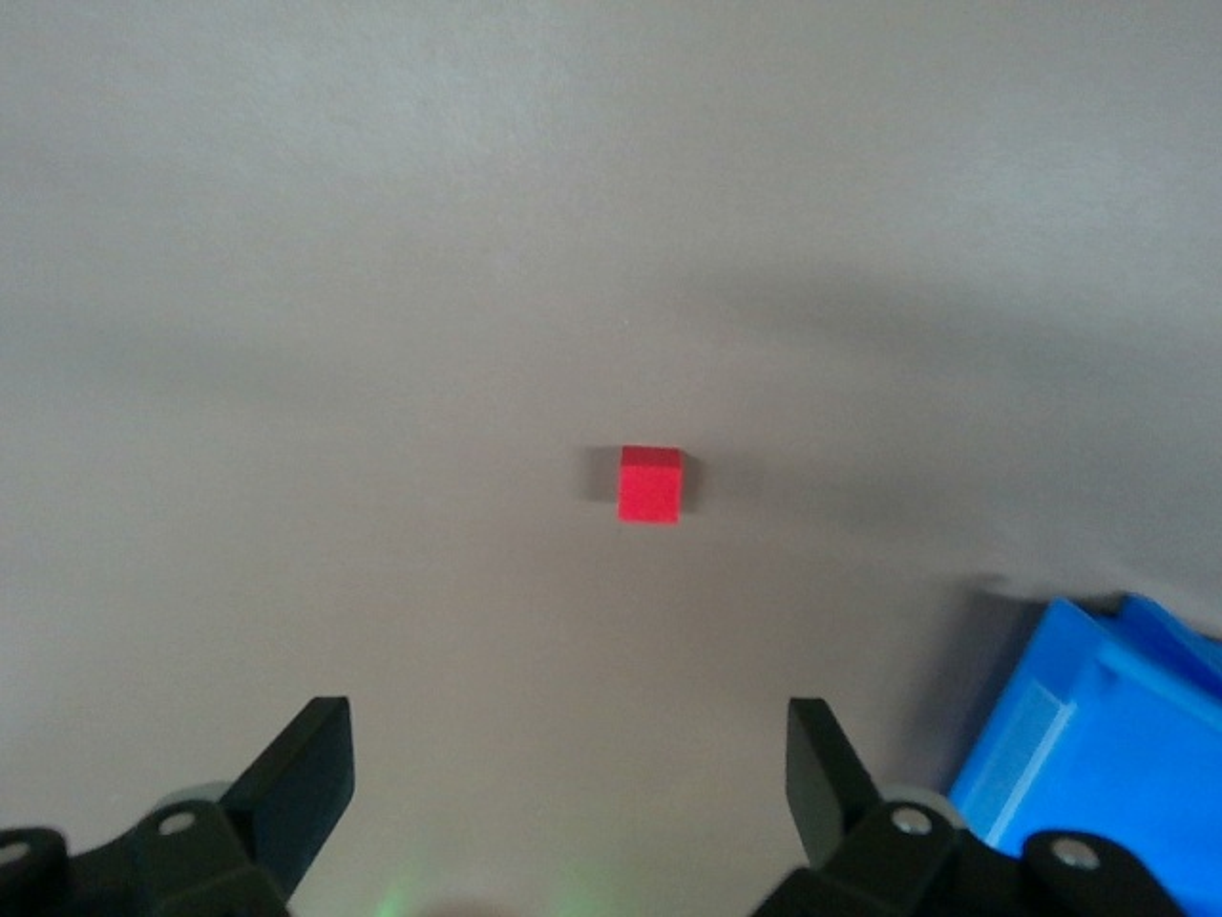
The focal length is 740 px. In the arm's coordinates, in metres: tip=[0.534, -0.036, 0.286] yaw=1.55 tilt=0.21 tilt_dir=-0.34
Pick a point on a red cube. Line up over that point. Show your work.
Red cube: pixel (650, 484)
Spot straight below the gripper: (630, 434)
Offset right in the image ≈ 0.012 m
Offset up in the image ≈ -0.021 m
Image right, in the arm's axes = (cos(yaw), sin(yaw)) = (cos(1.55), sin(1.55)) = (0.021, 1.000)
Image up, in the arm's axes = (-sin(yaw), cos(yaw)) = (-1.000, 0.021)
Move = offset right × image right + offset up × image up = 0.012 × (0.021, 1.000) + (-0.021) × (-1.000, 0.021) = (0.021, 0.012) m
New position = tip + move = (0.534, -0.036) + (0.021, 0.012) = (0.555, -0.024) m
Distance to move = √(0.021² + 0.012²) = 0.024 m
Lined up to begin with (within 0.02 m)? 0.024 ≥ 0.02, so no
